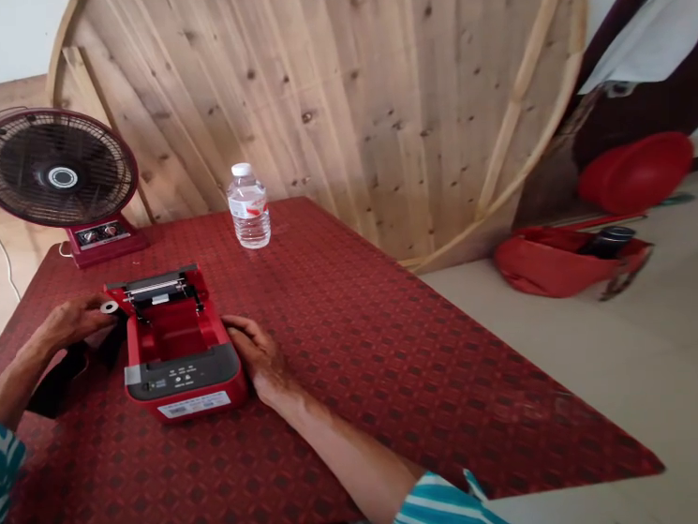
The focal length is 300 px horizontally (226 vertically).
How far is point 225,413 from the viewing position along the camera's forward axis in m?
0.34

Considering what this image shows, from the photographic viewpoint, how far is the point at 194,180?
2.521 ft

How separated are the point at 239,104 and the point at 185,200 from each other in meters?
0.36

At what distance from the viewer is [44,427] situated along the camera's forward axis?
0.859ft

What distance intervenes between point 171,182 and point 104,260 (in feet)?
1.22

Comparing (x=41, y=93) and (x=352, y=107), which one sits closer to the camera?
(x=41, y=93)

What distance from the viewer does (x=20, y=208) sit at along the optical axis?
39.7cm

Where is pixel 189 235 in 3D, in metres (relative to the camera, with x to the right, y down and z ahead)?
(-0.346, -0.083, 0.637)

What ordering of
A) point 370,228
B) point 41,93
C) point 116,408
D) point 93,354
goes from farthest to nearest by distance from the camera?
1. point 370,228
2. point 41,93
3. point 93,354
4. point 116,408

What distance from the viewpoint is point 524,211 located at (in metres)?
2.14

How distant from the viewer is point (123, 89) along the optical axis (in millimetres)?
538

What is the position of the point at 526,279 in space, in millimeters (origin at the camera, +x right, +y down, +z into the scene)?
(607, 78, 1658)

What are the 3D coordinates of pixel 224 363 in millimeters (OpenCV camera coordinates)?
(-117, 139, 297)

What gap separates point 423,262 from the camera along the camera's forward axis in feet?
5.19

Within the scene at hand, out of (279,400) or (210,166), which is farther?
(210,166)

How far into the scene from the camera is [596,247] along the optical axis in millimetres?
1752

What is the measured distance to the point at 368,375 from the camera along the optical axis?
0.43 meters

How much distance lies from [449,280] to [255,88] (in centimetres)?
144.5

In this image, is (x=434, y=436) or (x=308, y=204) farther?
(x=308, y=204)

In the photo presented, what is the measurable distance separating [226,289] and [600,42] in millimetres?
1657

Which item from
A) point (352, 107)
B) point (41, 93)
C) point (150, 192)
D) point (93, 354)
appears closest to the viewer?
point (93, 354)

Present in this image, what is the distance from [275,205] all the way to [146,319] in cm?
52.9

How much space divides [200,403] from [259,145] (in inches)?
32.89
